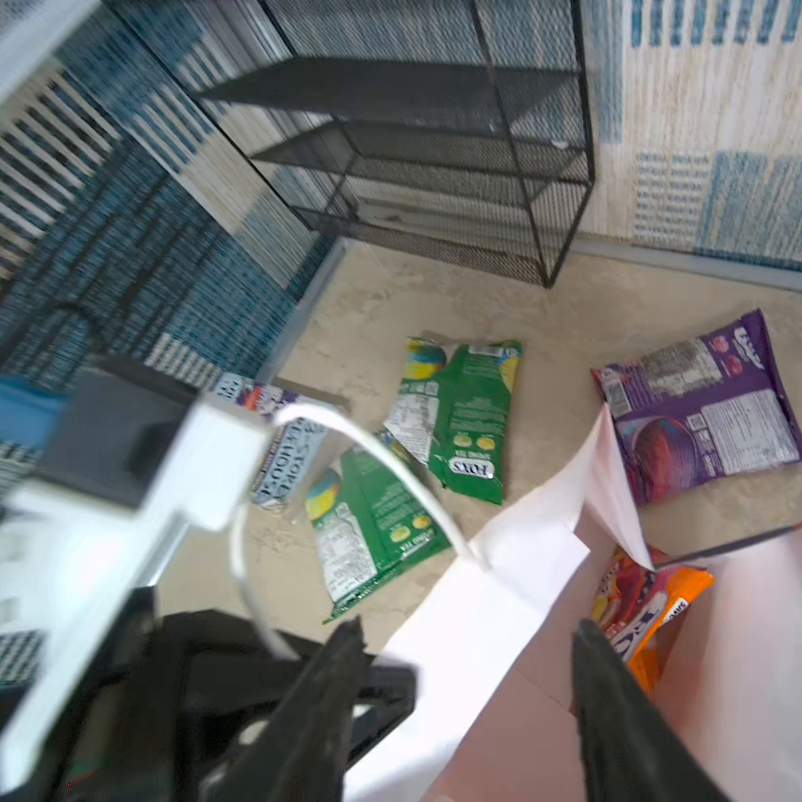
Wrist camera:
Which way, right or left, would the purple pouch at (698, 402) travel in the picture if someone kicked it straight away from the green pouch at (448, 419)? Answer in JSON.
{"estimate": "right"}
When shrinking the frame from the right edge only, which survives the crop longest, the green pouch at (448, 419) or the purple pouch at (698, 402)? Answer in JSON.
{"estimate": "the green pouch"}
